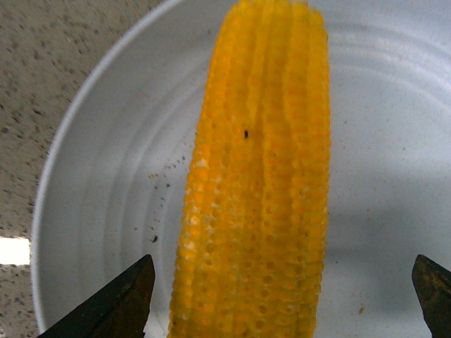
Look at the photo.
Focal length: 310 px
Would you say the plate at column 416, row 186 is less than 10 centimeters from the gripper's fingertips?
Yes
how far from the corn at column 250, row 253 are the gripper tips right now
That's about 1.9 centimeters.
